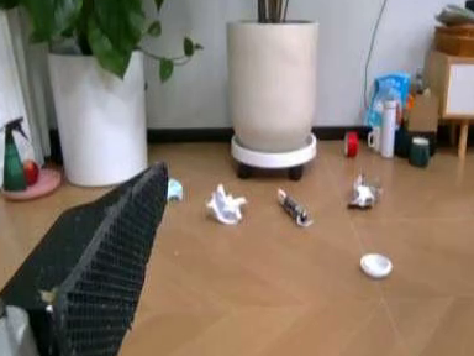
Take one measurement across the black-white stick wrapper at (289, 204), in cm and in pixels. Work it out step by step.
Real size ~ 17.1 cm
Edge pixels: (277, 193), (309, 224)
Size in pixels = sqrt((309 - 277)**2 + (224 - 193)**2) = 45 px
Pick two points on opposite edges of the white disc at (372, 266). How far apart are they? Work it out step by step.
Real size ~ 9.6 cm
Edge pixels: (359, 266), (391, 266)
Size in pixels = 391 - 359 = 32 px
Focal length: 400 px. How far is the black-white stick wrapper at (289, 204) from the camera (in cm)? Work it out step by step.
Depth = focal length * real size / size in pixels = 400 * 17.1 / 45 = 152.0 cm
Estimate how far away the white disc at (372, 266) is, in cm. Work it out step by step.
Depth = focal length * real size / size in pixels = 400 * 9.6 / 32 = 120.0 cm
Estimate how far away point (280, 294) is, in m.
1.101
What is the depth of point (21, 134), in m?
1.584
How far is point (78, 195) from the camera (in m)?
1.598
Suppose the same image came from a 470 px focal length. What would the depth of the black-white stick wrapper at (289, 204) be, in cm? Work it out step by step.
Depth = focal length * real size / size in pixels = 470 * 17.1 / 45 = 178.6 cm
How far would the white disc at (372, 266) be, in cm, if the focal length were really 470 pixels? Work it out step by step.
Depth = focal length * real size / size in pixels = 470 * 9.6 / 32 = 141.0 cm
